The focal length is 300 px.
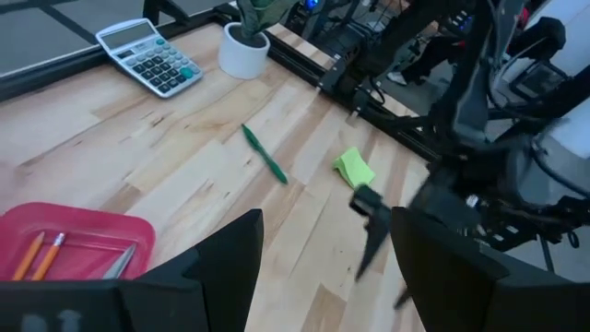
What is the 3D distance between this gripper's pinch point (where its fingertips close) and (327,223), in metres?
0.392

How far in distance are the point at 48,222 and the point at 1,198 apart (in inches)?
2.46

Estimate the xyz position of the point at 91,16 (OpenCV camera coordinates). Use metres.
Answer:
(-1.347, -1.000, 1.929)

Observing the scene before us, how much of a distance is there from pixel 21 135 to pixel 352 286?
1.611ft

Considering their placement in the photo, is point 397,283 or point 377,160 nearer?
point 397,283

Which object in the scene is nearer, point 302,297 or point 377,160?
point 302,297

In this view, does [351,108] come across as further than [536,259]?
No

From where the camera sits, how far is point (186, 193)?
1.395 feet

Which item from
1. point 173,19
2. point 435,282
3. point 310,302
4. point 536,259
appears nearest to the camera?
point 435,282

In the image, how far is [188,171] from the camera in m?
0.448

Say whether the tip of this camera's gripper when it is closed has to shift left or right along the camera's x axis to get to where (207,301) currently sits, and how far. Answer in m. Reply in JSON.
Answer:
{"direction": "left", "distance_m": 0.028}

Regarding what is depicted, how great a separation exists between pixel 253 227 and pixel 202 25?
0.752m

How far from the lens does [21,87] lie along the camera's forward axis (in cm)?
41.1

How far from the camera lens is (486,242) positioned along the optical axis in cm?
79.4

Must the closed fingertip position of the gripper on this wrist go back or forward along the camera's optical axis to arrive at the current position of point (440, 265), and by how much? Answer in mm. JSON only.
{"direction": "back", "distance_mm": 35}

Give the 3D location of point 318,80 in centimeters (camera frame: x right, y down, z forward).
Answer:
(5.1, -21.8, 73.7)

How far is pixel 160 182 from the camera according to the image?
0.419 metres

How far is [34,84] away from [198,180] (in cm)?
26.9

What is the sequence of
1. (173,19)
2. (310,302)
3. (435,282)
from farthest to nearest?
1. (173,19)
2. (310,302)
3. (435,282)

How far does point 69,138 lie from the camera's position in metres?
0.404

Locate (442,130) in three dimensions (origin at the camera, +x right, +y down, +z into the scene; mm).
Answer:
(189, -50, 387)

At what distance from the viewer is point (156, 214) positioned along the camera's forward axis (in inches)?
15.30

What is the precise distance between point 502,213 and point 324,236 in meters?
0.535

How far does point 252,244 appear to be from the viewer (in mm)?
89

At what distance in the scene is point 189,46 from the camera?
0.642 m

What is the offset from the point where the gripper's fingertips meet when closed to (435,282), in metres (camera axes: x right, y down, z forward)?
(0.026, 0.010, -0.033)

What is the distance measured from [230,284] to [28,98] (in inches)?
20.27
